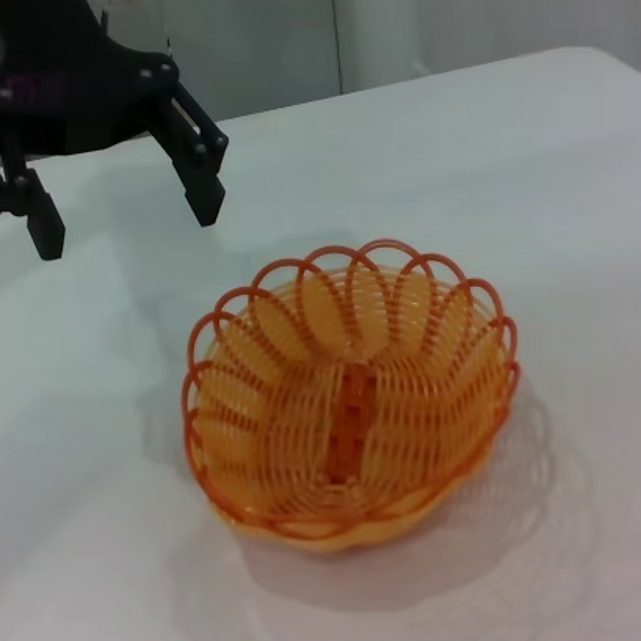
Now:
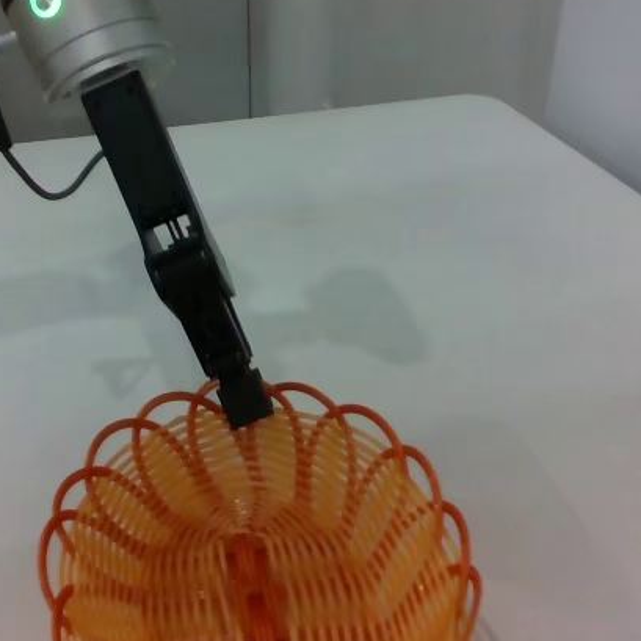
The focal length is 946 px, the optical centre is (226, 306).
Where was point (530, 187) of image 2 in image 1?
[639, 140]
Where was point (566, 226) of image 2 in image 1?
out of view
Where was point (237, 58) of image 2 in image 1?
[323, 29]
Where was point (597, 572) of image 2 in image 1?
out of view
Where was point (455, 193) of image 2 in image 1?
[557, 154]
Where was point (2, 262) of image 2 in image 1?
[100, 260]
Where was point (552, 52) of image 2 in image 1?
out of view
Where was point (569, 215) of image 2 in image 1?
out of view
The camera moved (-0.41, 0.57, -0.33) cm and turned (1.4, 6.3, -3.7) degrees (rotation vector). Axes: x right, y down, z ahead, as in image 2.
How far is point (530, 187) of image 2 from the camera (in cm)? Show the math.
Match in image 1: (639, 140)
Lens distortion: small
Without the rotation = (639, 140) rotated by (-1.4, -6.3, 3.7) degrees = (528, 192)
Disparity in y = 192 - 187 = 5 px, too small to triangulate
Estimated depth ≈ 69.4 cm
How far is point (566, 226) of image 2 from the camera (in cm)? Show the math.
Match in image 1: out of view, so can't triangulate
Estimated depth ≈ 64.3 cm
